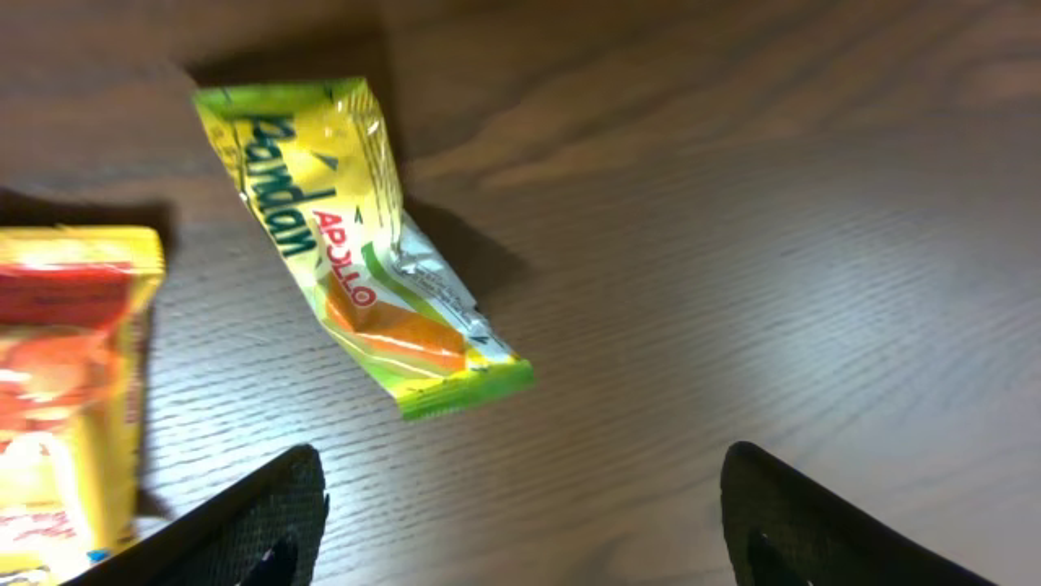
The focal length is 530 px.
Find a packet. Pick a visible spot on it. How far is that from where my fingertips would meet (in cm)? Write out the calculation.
Where the fingertips would meet: pixel (514, 484), depth ≈ 9.5 cm
Packet: pixel (298, 132), depth ≈ 13.6 cm
Ahead = object depth - fingertip depth = 13.6 - 9.5 = 4.1 cm
Right of the fingertips ≈ -5.6 cm
Down from the fingertips ≈ -7.6 cm
Distance = sqrt(ahead^2 + right^2 + down^2) = sqrt(4.1^2 + (-5.6)^2 + (-7.6)^2) = 10.3 cm
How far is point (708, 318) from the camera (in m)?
0.236
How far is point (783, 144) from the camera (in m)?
0.220
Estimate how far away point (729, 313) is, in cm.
23.9
